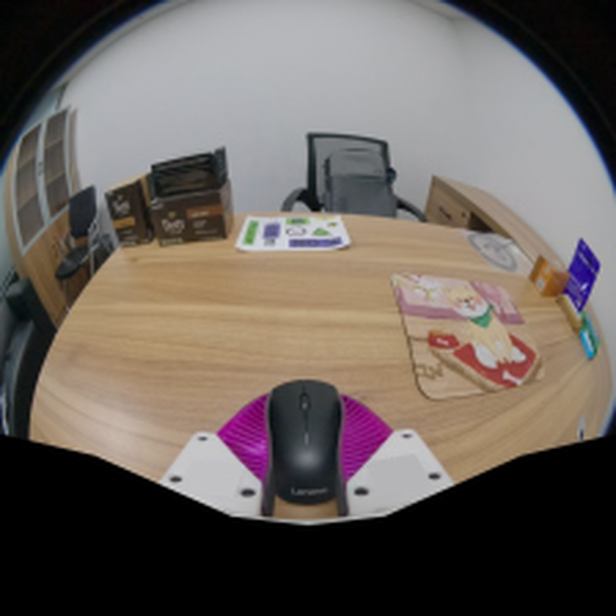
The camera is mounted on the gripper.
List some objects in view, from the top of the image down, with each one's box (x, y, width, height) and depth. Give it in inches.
black mesh office chair: [280, 132, 146, 91]; 38.6 in
gray backpack: [322, 148, 74, 69]; 37.5 in
brown cardboard box: [104, 173, 50, 75]; 13.3 in
brown cardboard box: [151, 182, 83, 66]; 14.8 in
white sticker sheet: [236, 214, 113, 36]; 17.3 in
dog print mouse pad: [390, 275, 154, 124]; 10.6 in

